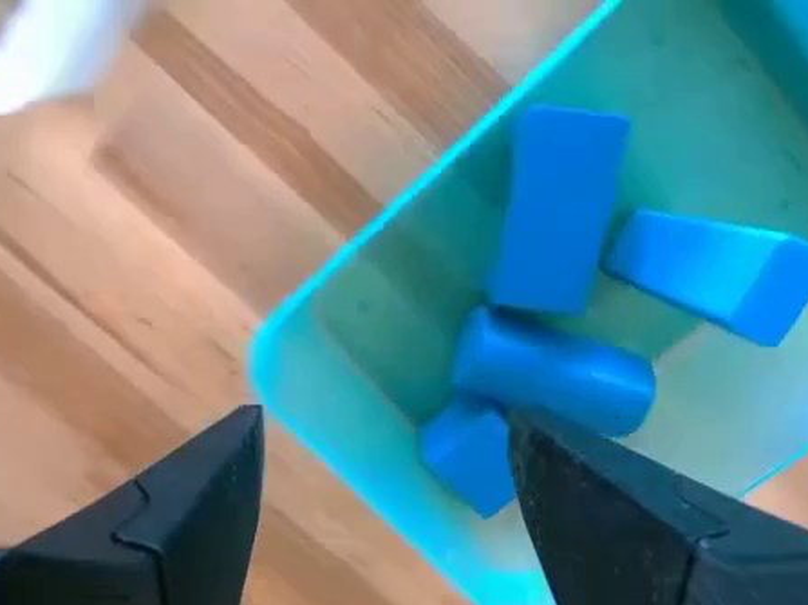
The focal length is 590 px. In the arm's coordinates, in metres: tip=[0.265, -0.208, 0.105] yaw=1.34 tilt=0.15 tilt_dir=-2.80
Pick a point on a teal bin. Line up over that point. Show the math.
Teal bin: pixel (344, 288)
Where the gripper would land: (387, 304)
Error right in the picture ≈ -0.017 m
Error up in the picture ≈ 0.006 m
Picture right, in the arm's axes = (cos(yaw), sin(yaw)) = (cos(1.34), sin(1.34)) = (0.229, 0.973)
Picture up, in the arm's axes = (-sin(yaw), cos(yaw)) = (-0.973, 0.229)
Move = error right * picture right + error up * picture up = -0.017 * (0.229, 0.973) + 0.006 * (-0.973, 0.229) = (-0.010, -0.015) m
Target = tip + move = (0.265, -0.208) + (-0.010, -0.015) = (0.255, -0.223) m
Distance to move = sqrt((-0.010)^2 + (-0.015)^2) = 0.018 m
Lined up before the move (within 0.02 m)? 0.018 < 0.02, so yes
